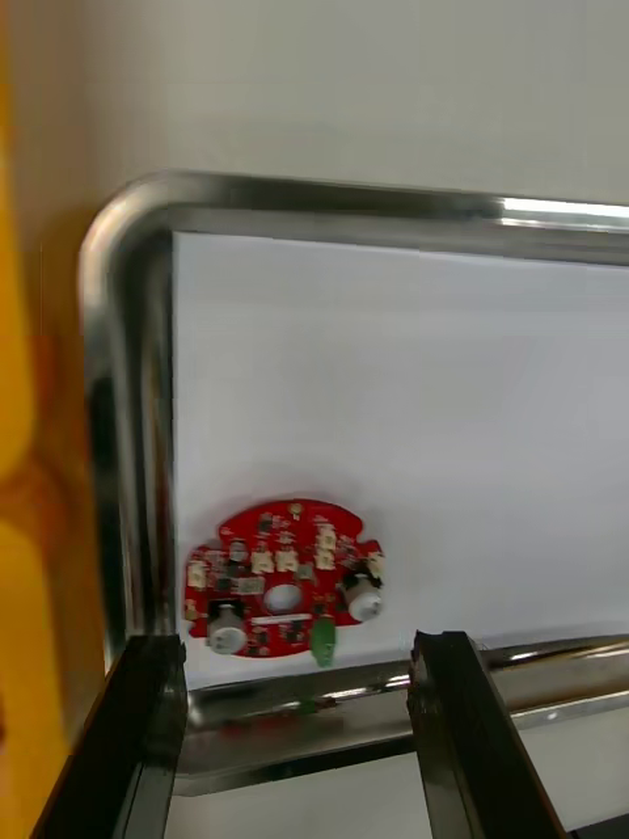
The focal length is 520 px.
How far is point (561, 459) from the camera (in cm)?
26.9
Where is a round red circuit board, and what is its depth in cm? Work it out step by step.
Location: (274, 572)
Edge pixels: (186, 578), (380, 578)
Apparent size = 380 - 186 = 194 px
Physical size ≈ 8.8 cm
Depth = focal length · physical size / apparent size = 520 · 8.8 / 194 = 23.6 cm
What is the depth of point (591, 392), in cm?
26.5
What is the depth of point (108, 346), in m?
0.182
